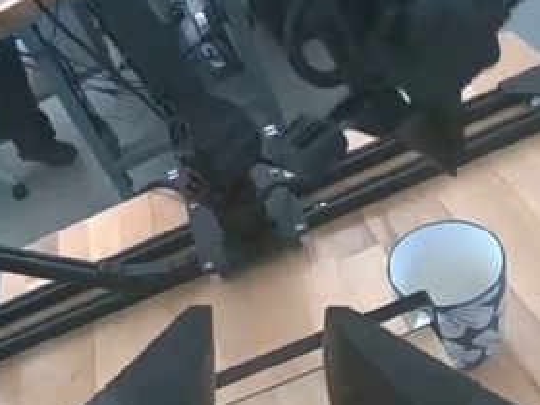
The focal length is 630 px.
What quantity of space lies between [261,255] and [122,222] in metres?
0.225

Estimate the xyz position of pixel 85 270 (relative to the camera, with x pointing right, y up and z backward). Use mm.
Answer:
(-202, -75, -674)

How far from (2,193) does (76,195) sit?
42.7 centimetres

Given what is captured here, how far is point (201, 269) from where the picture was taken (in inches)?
27.57

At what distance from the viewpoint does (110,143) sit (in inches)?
83.52

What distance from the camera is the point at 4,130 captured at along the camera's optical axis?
2147mm

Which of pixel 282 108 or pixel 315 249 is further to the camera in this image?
pixel 282 108

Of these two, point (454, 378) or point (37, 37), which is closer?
point (454, 378)

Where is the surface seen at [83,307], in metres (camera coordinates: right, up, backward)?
(-0.219, -0.124, -0.721)

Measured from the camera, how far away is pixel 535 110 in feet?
2.351

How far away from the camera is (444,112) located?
412mm

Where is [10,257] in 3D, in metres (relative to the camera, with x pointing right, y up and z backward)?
(-0.272, -0.057, -0.636)

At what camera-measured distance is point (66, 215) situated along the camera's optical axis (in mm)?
2273

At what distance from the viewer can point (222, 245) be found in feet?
2.288

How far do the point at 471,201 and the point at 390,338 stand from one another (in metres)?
0.609

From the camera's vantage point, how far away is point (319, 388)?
1.860ft

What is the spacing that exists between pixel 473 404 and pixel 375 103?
336 mm

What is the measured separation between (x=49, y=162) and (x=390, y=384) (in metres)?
2.582

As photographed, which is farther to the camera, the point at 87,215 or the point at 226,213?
the point at 87,215

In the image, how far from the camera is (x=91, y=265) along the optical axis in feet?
2.235

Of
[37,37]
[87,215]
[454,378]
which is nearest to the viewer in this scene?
[454,378]

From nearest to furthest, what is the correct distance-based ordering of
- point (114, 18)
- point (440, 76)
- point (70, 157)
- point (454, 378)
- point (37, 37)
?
point (454, 378) → point (440, 76) → point (114, 18) → point (37, 37) → point (70, 157)

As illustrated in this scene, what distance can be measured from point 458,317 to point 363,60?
0.684 ft
